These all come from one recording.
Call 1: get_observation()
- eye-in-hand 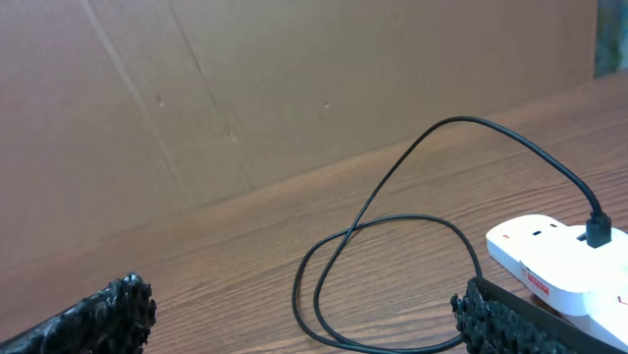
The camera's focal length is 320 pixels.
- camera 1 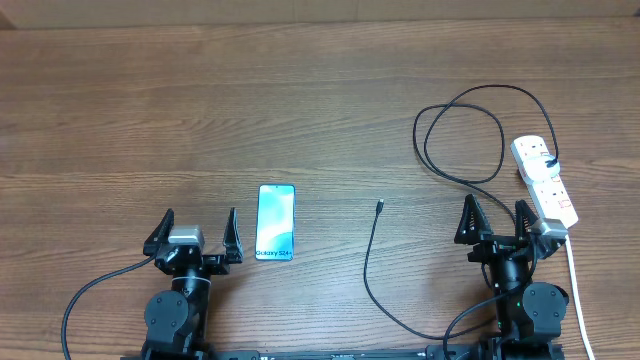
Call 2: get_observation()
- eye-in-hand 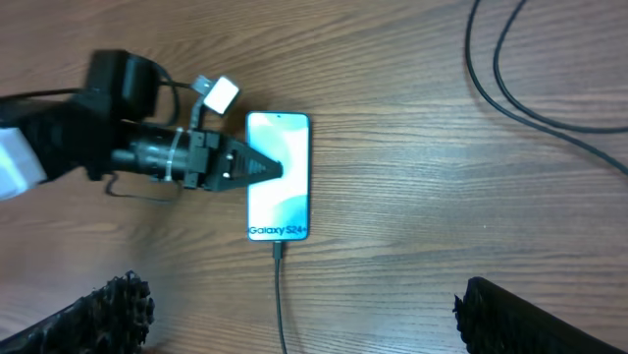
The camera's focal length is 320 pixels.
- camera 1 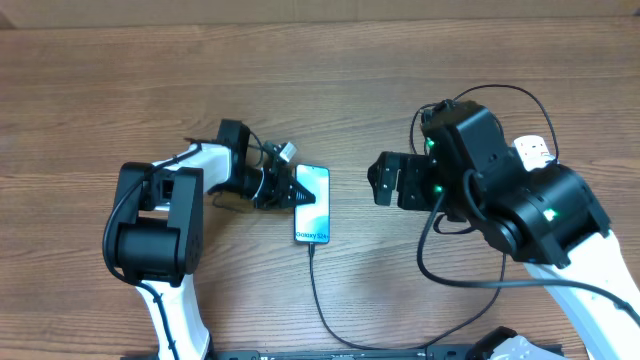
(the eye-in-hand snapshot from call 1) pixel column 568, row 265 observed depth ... 217 millimeters.
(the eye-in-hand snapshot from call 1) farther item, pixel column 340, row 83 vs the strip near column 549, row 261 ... Pixel column 340, row 83.
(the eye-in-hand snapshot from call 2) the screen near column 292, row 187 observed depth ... 401 millimeters.
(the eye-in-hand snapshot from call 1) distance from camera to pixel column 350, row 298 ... 324 millimeters.
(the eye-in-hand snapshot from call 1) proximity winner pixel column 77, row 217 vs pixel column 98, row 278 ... Pixel column 98, row 278.
